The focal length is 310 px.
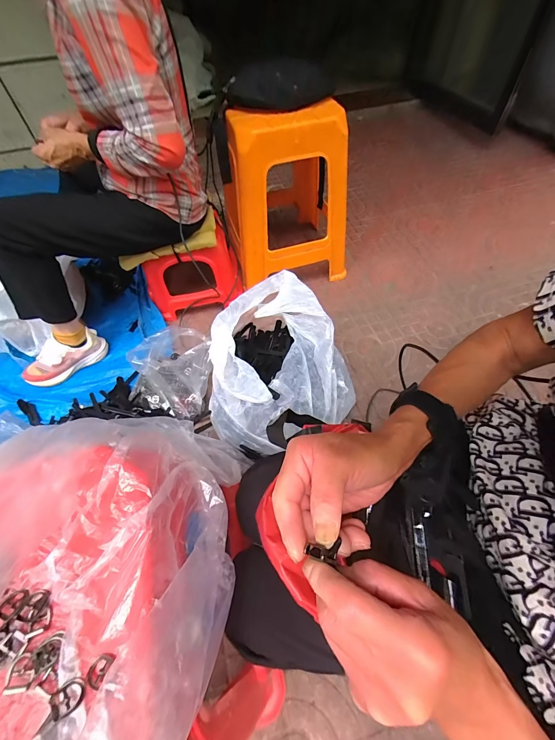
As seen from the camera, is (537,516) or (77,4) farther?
(77,4)

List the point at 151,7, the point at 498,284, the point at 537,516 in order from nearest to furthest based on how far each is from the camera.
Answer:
the point at 537,516
the point at 151,7
the point at 498,284

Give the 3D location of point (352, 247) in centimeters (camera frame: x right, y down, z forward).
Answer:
(29.2, -47.9, 121.5)

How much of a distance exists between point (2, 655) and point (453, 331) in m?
1.111

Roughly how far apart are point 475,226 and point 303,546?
1475 mm

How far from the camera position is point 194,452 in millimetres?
495

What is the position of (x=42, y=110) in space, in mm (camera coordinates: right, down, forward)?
(-1000, -1106, 1327)

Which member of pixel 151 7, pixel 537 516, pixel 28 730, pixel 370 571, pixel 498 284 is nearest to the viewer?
pixel 370 571

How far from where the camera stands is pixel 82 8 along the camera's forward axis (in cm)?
45.0

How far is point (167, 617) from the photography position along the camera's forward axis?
23.5 cm

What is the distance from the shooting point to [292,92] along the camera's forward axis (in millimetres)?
712

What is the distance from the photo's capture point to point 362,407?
2.765ft

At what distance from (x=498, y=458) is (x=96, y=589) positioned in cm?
40.3

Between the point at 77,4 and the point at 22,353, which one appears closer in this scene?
the point at 77,4

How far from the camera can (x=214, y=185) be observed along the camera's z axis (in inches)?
37.44

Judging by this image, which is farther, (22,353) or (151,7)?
(22,353)

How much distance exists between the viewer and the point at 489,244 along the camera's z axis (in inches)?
46.88

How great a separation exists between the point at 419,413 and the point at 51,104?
6.181 feet

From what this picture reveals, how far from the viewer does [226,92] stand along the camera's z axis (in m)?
0.737

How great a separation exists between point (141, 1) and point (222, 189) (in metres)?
0.475

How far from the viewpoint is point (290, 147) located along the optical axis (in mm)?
748

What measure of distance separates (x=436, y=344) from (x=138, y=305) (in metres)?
0.959

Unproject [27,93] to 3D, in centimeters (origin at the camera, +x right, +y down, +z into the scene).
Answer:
(-102.4, -113.2, 127.2)
